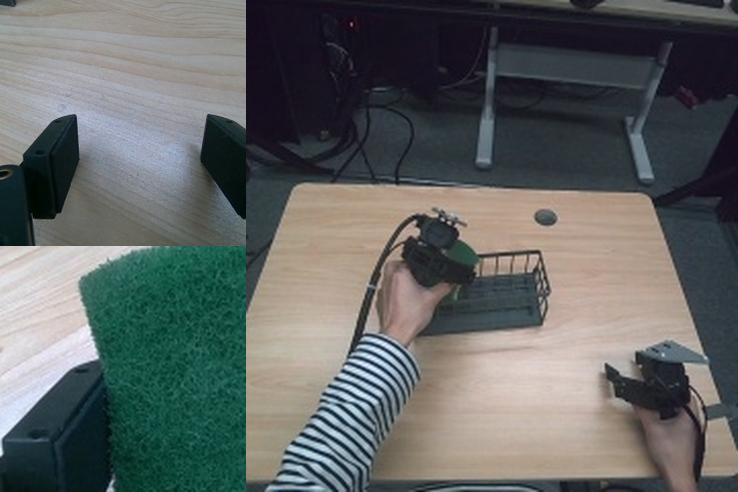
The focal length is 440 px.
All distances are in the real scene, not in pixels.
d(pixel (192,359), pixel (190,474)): 2.1 centimeters.
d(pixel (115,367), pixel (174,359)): 1.1 centimeters.
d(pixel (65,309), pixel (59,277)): 2.1 centimeters.
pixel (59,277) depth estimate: 26.0 centimeters.
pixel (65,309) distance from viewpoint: 25.2 centimeters.
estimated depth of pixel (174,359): 7.6 centimeters.
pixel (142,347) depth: 7.8 centimeters.
